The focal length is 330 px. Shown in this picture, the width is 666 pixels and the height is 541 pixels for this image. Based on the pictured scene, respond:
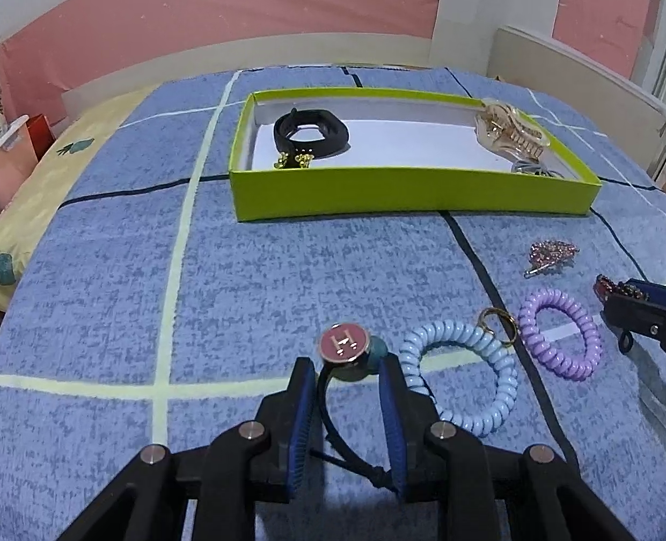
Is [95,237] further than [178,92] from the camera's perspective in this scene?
No

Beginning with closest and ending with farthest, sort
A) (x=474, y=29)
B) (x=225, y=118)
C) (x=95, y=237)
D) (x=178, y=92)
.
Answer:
(x=95, y=237), (x=225, y=118), (x=178, y=92), (x=474, y=29)

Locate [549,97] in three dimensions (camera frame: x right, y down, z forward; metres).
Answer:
(0.403, -0.332, 0.459)

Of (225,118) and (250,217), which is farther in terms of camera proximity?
(225,118)

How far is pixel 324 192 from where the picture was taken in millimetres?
178

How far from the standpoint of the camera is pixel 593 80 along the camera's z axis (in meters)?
0.672

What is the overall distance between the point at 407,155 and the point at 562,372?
0.191 metres

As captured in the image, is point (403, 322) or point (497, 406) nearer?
point (497, 406)

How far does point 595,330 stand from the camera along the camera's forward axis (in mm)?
133

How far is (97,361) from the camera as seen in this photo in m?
0.122

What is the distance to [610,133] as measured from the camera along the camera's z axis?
67.7cm

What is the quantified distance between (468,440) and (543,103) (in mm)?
589

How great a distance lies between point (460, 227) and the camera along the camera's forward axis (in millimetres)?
190

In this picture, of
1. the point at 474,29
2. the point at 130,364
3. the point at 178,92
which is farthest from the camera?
the point at 474,29

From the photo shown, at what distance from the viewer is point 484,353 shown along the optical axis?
0.425 feet

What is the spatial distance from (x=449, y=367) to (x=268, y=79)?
408 millimetres

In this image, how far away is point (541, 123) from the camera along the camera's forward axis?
1.173 ft

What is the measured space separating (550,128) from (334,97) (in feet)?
1.016

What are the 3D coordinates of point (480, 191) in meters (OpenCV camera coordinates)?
(0.092, -0.050, 0.188)

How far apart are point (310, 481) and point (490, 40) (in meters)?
1.678

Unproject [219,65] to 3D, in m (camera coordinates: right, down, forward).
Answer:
(-0.486, -0.865, 1.140)

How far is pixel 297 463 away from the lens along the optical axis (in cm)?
7.3

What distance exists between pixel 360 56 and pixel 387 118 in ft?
3.909
